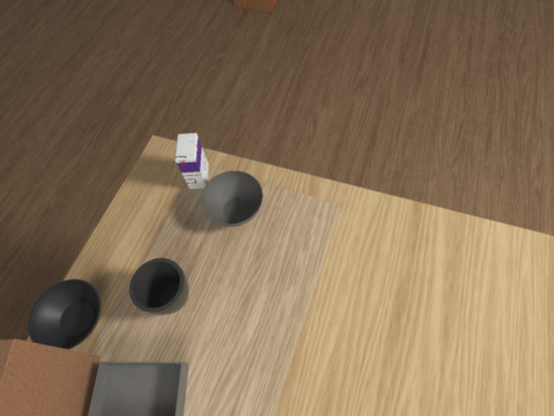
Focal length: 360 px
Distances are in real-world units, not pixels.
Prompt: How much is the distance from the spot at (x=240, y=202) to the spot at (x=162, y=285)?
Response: ~6.0 inches

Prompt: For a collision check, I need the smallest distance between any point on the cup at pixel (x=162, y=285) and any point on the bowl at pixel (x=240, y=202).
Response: ~2.8 inches

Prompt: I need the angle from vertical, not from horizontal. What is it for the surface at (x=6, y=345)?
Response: ~89 deg

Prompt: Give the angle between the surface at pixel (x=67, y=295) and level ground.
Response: ~47 deg

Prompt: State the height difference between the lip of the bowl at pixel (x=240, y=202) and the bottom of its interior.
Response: ~1.3 inches

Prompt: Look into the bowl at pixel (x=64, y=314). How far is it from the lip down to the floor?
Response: ~1.0 inches

